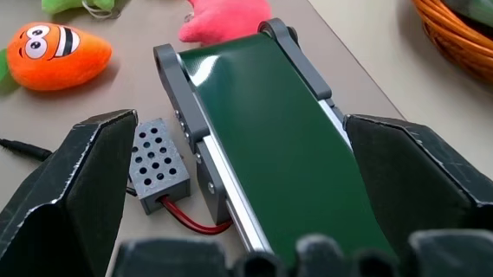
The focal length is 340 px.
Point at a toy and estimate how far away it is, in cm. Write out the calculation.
Position in the image: (49, 56)
Edges: (45, 90), (51, 24)
Size in pixels = sqrt((51 - 45)^2 + (90 - 24)^2) = 66 px
Actual size ≈ 6.2 cm
Depth = focal length * actual size / size in pixels = 340 * 6.2 / 66 = 31.9 cm
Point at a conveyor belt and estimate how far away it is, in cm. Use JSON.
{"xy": [294, 164], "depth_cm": 22.7}
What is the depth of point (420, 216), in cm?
6.8
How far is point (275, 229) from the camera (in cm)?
20.0
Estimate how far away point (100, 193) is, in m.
0.069
